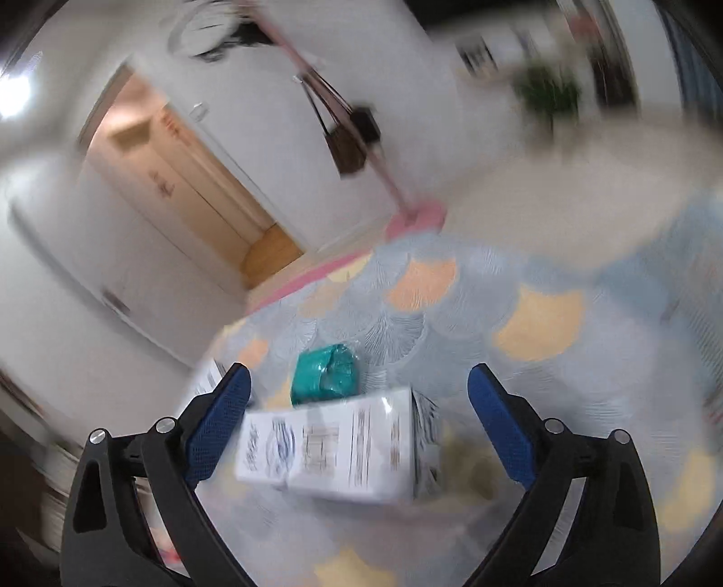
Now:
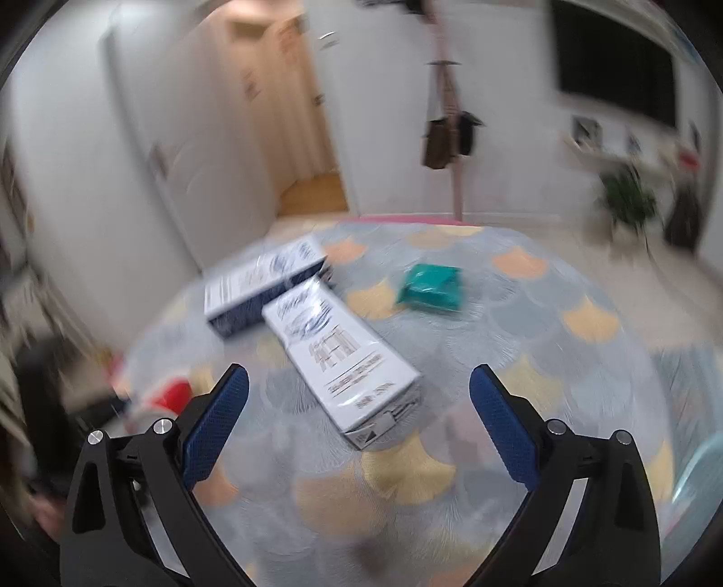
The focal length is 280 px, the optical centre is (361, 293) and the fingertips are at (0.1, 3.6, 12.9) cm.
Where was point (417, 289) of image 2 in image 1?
[302, 391]
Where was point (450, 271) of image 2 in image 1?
[329, 354]
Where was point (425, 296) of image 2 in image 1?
[313, 396]
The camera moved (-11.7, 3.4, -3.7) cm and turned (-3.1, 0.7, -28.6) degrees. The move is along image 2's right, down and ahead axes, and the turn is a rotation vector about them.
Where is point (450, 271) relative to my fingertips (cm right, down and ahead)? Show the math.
In image 1: (329, 354)
Lens distortion: small
With the camera's turn undone = (329, 354) rotated by (3.1, -0.7, 28.6) degrees = (304, 316)
Shift in x = 304 − 450 = -146 px
Pixels from centre = 304 − 361 = -57 px
Depth = (focal length × move right − pixels from centre × move ahead) ÷ shift = (280 × (-11.7) − (-57) × (-3.7)) ÷ (-146) = (-3276 − 210.9) ÷ (-146) = -3486.9 ÷ (-146) = 23.9 cm
Right of the camera ≈ 7.9 cm
Down from the camera ≈ -1.9 cm
From the fingertips = (right, down, depth) − fingertips = (7.9, -1.9, 23.9) − (0.1, 3.6, 12.9) = (7.8, -5.5, 11.0) cm
Is that point where the fingertips would close? no
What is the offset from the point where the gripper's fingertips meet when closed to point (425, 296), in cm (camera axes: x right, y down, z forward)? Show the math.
In image 1: (313, 396)
Lens distortion: small
With the camera's turn undone = (313, 396) rotated by (3.1, -0.7, 28.6) degrees = (271, 344)
Shift in x = 271 − 425 = -154 px
Pixels from centre = 271 − 361 = -90 px
Depth = (focal length × move right − pixels from centre × move ahead) ÷ shift = (280 × (-11.7) − (-90) × (-3.7)) ÷ (-154) = (-3276 − 333) ÷ (-154) = -3609 ÷ (-154) = 23.4 cm
Right of the camera = (x − centre x) × depth ÷ focal length = (425 − 361) × 23.4 ÷ 280 = 5.3 cm
Down from the camera = (y − centre y) × depth ÷ focal length = (296 − 293) × 23.4 ÷ 280 = 0.3 cm
From the fingertips = (right, down, depth) − fingertips = (5.3, 0.3, 23.4) − (0.1, 3.6, 12.9) = (5.2, -3.3, 10.5) cm
Is that point where the fingertips would close? no
